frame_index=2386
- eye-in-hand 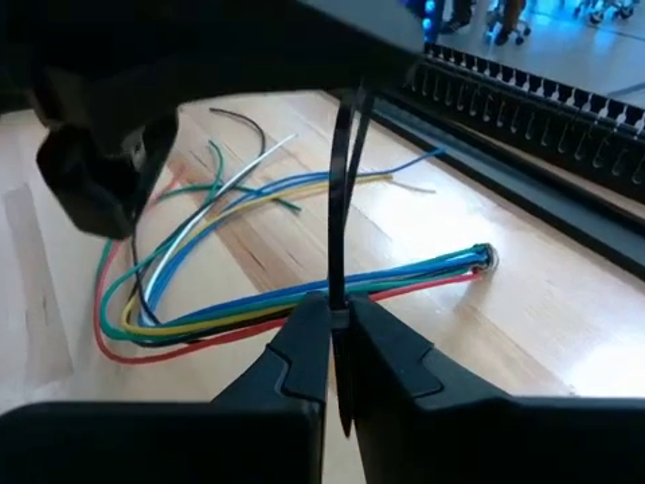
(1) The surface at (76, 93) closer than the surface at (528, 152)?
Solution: Yes
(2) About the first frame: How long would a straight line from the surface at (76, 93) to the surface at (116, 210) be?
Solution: Approx. 55mm
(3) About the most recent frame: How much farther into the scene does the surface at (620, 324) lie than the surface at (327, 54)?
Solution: Approx. 131mm
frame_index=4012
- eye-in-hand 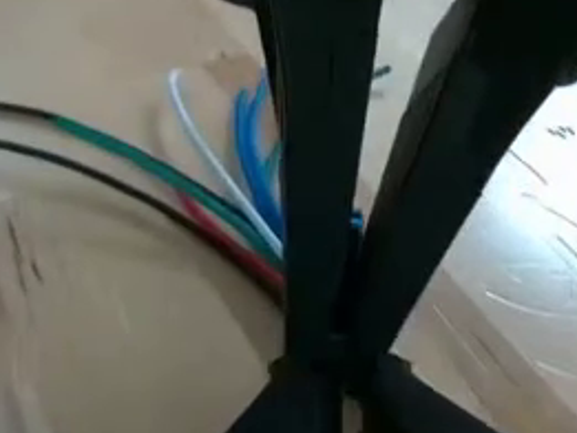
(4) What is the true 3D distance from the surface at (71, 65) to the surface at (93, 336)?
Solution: Approx. 101mm
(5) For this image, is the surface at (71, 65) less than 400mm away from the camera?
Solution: Yes
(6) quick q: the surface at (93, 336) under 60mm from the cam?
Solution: No
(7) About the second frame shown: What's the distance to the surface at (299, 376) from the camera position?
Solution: Approx. 96mm
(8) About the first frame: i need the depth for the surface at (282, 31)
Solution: Approx. 93mm
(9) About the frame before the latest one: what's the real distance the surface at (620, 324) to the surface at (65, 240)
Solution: Approx. 303mm
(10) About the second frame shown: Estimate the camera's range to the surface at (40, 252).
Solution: Approx. 158mm
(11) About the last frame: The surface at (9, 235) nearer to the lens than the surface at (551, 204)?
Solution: Yes
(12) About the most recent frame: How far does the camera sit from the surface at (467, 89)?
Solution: Approx. 103mm
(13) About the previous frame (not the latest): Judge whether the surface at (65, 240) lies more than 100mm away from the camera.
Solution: Yes
